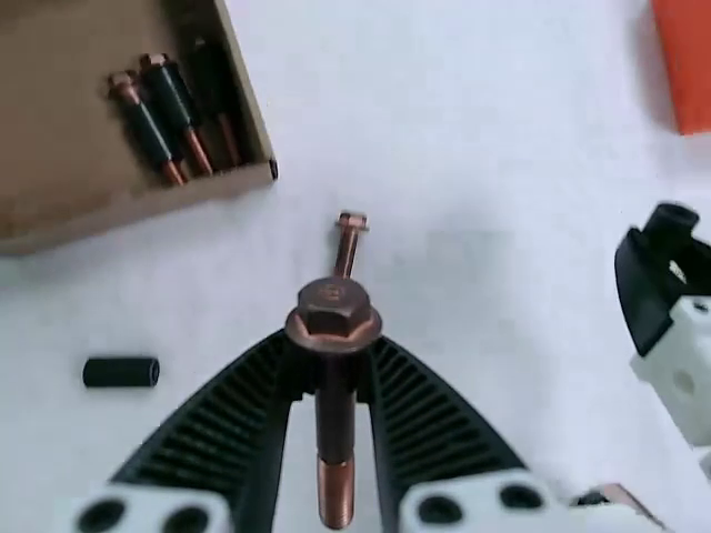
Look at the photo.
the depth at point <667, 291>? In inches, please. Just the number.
8.3
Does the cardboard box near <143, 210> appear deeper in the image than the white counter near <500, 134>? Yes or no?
No
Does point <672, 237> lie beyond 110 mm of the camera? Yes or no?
Yes
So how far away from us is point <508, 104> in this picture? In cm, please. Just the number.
32.4
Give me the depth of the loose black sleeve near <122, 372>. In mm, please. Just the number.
269
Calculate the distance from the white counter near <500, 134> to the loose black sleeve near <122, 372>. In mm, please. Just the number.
264
